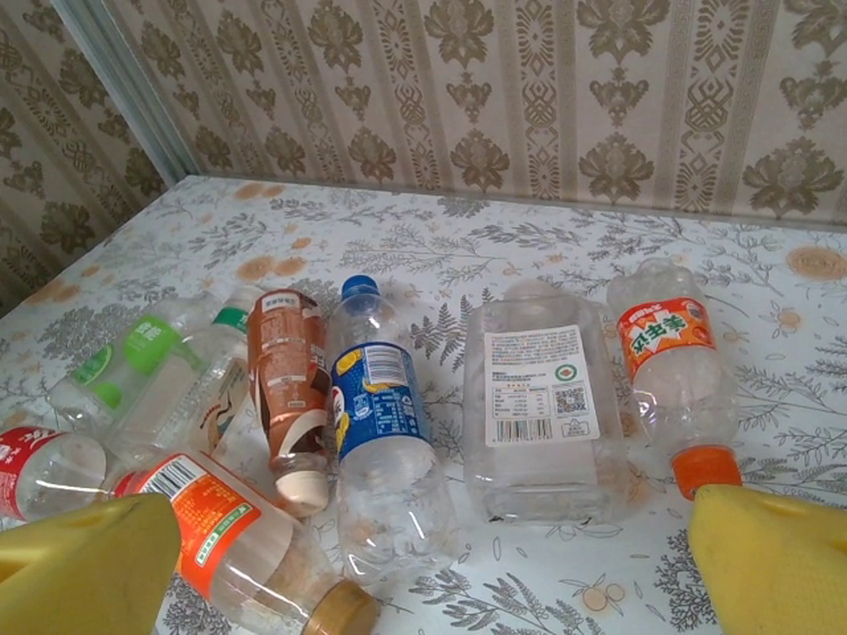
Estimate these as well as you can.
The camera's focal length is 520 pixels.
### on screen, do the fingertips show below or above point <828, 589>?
The fingertips appear above point <828, 589> in the image.

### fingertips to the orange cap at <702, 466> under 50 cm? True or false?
true

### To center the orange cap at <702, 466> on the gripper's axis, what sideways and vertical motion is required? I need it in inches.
The in-plane displacement from the gripper axis to the orange cap at <702, 466> amounts to 5.4 in to the right and 4.2 in down.

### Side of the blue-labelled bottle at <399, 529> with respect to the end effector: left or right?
The blue-labelled bottle at <399, 529>? left.

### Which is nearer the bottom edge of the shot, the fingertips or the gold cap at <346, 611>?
The gold cap at <346, 611> is nearer the bottom of the shot than the fingertips.

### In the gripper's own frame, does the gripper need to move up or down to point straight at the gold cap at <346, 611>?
To aim directly at the gold cap at <346, 611>, the end effector must shift, in its own frame, down.

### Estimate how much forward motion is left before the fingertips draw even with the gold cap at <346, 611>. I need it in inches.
About 3.6 in, forward only.

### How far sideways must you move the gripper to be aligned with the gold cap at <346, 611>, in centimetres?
Probably 3.9 cm to the left.

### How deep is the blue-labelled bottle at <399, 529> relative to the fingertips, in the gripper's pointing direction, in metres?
0.118 m or so.

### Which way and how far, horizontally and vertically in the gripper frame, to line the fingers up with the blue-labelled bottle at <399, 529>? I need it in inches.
Shift 0.6 in to the left and 5.2 in down.

